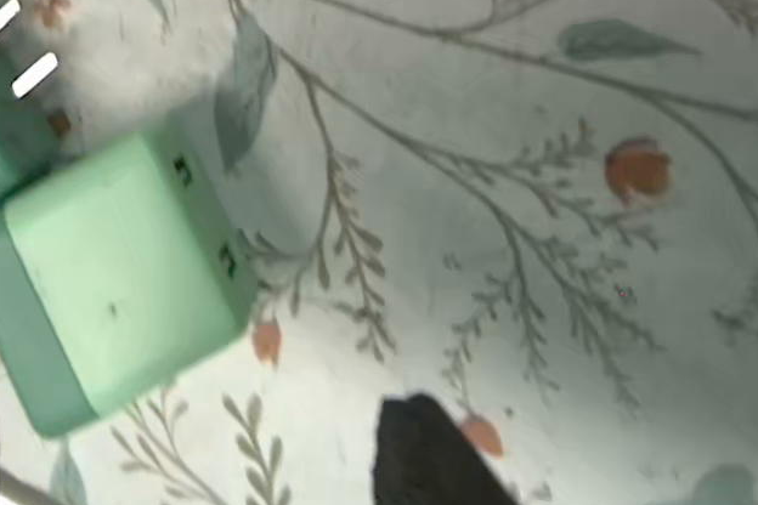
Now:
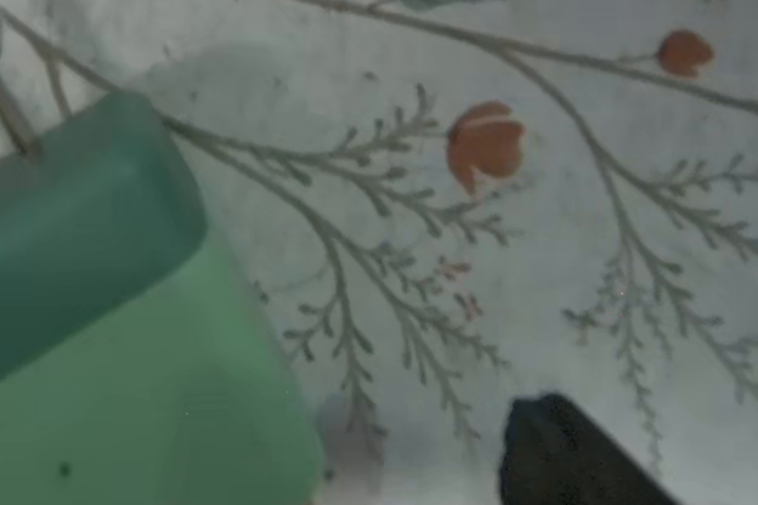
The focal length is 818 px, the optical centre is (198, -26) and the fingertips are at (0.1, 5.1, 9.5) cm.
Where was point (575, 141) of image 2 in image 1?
[718, 173]
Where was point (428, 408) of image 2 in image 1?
[592, 374]
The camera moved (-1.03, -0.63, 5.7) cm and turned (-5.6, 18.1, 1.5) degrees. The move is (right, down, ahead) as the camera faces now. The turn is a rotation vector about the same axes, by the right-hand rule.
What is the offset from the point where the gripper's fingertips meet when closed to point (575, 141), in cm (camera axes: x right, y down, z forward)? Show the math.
Same point in image 1: (718, 173)
Lens distortion: small
Corrected for the turn = (718, 173) rotated by (5.6, -18.1, -1.5) degrees = (405, 61)
Parallax in x = 405 − 575 = -170 px
Pixels from centre = 405 − 198 = 207 px
Depth = (focal length × move right − pixels from centre × move ahead) / parallax = (818 × (-1.03) − 207 × 5.7) / (-170) = (-842.54 − 1179.9) / (-170) = -2022.44 / (-170) = 11.9 cm
Right of the camera = (x − centre x) × depth / focal length = (575 − 198) × 11.9 / 818 = 5.5 cm
Down from the camera = (y − centre y) × depth / focal length = (141 − (-26)) × 11.9 / 818 = 2.4 cm
Offset = (right, down, depth) − fingertips = (5.5, 2.4, 11.9) − (0.1, 5.1, 9.5) = (5.4, -2.7, 2.4) cm
If I closed now, would that point be between the fingertips? no
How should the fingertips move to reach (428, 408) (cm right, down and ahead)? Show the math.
Same point in image 1: (592, 374)
Lens distortion: small
Corrected for the turn = (592, 374) rotated by (5.6, -18.1, -1.5) degrees = (306, 242)
Parallax in y = 242 − 408 = -166 px
Pixels from centre = 242 − (-26) = 268 px
Depth = (focal length × move down − pixels from centre × move ahead) / parallax = (818 × (-0.63) − 268 × 5.7) / (-166) = (-515.34 − 1527.6) / (-166) = -2042.94 / (-166) = 12.3 cm
Right of the camera ≈ 3.5 cm
Down from the camera ≈ 6.1 cm
Offset = (right, down, depth) − fingertips = (3.5, 6.1, 12.3) − (0.1, 5.1, 9.5) = (3.4, 1.0, 2.8) cm
If I closed now, would that point be between the fingertips? no
